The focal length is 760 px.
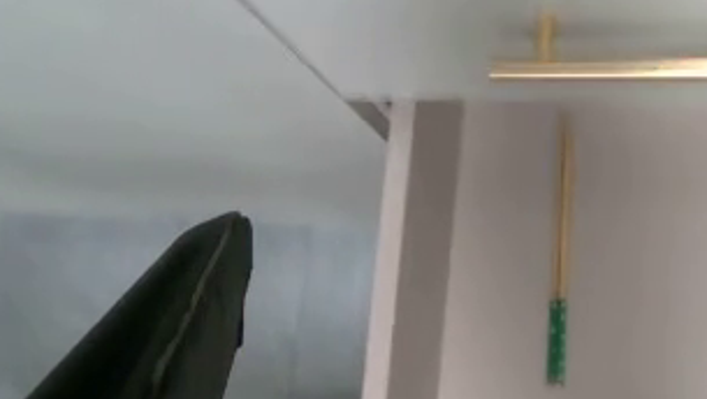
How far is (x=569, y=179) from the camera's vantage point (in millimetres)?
641

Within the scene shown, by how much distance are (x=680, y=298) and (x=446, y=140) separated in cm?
23.5

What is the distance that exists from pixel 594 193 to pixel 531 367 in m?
0.16

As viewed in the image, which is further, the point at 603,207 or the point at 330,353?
the point at 330,353

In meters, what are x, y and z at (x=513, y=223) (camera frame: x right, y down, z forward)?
(0.140, 0.022, 0.657)

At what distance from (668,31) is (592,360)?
0.34 metres

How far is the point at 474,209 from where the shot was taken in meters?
0.67

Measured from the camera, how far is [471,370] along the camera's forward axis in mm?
641

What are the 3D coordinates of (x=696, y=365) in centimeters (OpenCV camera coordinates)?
(27.9, 13.5, 57.8)

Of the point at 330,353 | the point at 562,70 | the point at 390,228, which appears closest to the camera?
the point at 562,70

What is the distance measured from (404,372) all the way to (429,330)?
0.06 metres

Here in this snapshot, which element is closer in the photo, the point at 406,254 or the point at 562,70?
the point at 562,70

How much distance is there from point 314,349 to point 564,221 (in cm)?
52.2

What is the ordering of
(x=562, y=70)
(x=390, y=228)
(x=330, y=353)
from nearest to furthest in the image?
1. (x=562, y=70)
2. (x=390, y=228)
3. (x=330, y=353)

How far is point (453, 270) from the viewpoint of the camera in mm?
659

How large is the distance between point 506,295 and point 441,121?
16.1cm

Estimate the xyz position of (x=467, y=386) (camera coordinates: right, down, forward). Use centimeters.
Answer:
(9.7, 16.1, 64.0)

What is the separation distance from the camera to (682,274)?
598 mm

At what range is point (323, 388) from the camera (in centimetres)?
105.1

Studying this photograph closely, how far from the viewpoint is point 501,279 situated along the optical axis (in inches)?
25.65

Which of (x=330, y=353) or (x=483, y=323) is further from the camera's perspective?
(x=330, y=353)

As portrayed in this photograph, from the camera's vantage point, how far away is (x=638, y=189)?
62.1 cm

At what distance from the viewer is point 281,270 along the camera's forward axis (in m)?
1.11
